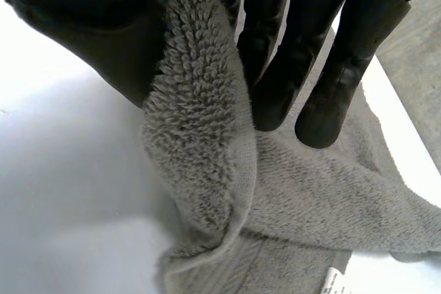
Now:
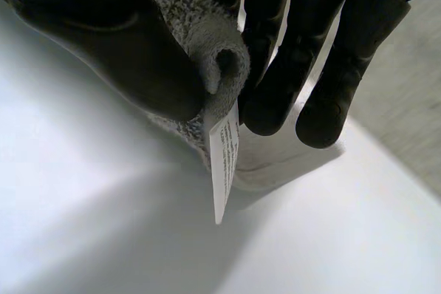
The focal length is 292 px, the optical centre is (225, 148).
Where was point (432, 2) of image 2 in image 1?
out of view
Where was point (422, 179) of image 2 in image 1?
out of view
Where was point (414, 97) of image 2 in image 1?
out of view
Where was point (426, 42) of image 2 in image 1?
out of view
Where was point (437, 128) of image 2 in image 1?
out of view
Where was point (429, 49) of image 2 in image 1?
out of view
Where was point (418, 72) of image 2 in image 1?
out of view
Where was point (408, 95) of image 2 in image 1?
out of view
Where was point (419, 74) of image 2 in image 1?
out of view
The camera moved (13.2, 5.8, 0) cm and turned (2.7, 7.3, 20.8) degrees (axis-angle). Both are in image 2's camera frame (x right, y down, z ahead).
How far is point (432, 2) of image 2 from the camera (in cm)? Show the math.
In image 1: out of view, so can't triangulate
Estimated depth ≈ 43.7 cm
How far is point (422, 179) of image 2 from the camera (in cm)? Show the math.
In image 1: out of view, so can't triangulate
Estimated depth ≈ 51.3 cm
